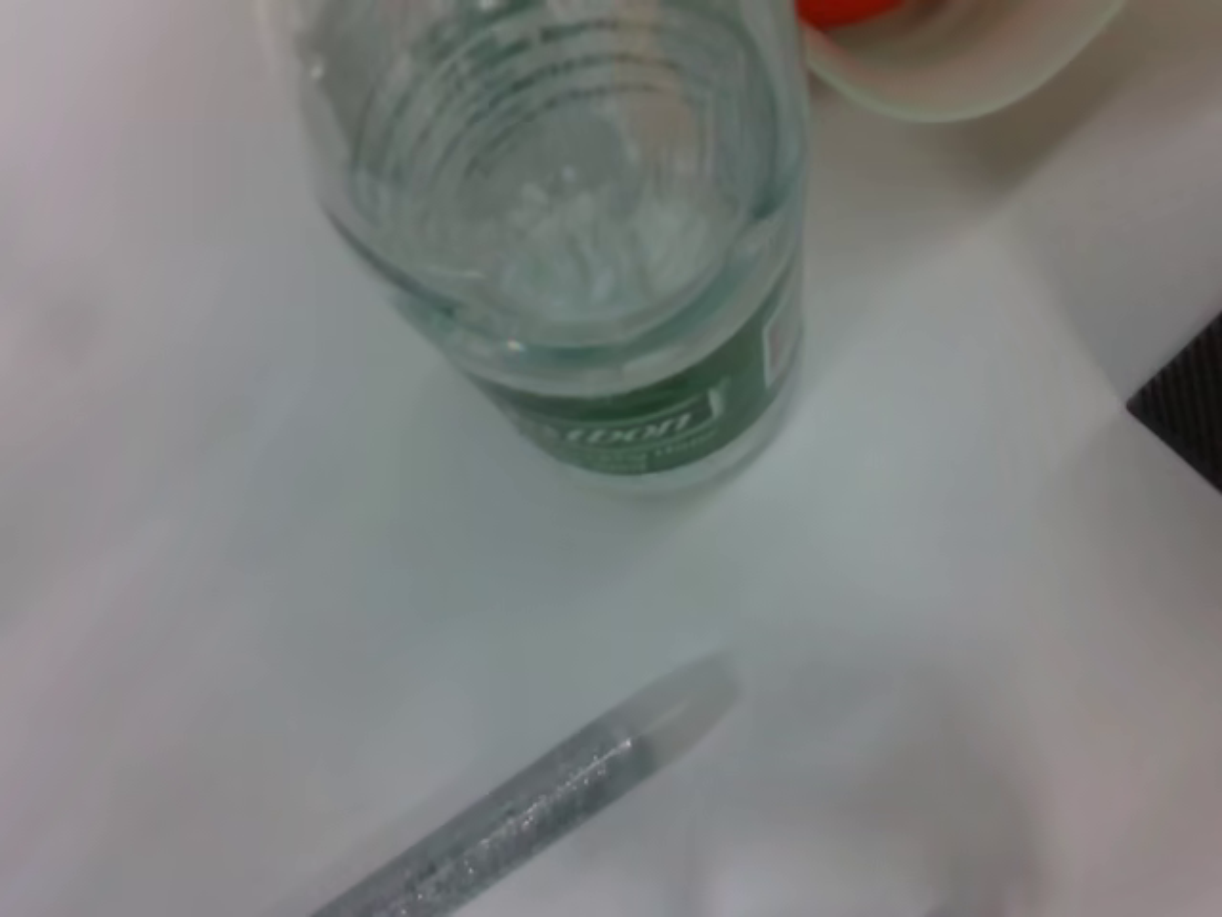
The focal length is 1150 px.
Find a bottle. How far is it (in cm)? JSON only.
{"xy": [573, 251], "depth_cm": 12.6}
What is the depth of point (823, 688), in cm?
22.0
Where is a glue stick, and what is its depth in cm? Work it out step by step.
Location: (535, 812)
Edges: (511, 778), (554, 841)
Size in the image = sqrt((554 - 511)^2 + (841 - 778)^2) = 76 px
True size: about 1.4 cm
Distance from the camera = focal length * true size / size in the image = 1150 * 1.4 / 76 = 21.2 cm
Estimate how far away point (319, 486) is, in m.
0.243
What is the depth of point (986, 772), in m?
0.213
